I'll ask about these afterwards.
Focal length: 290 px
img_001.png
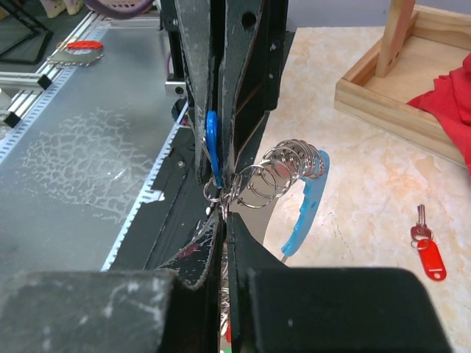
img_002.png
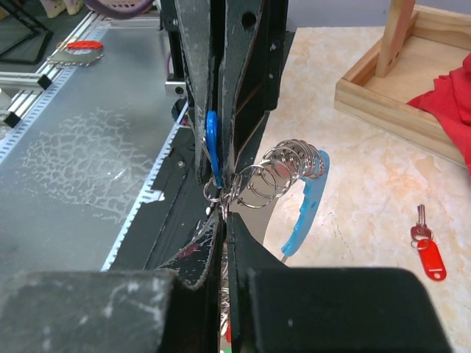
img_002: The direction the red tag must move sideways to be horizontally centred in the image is left.
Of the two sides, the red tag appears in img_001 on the right.
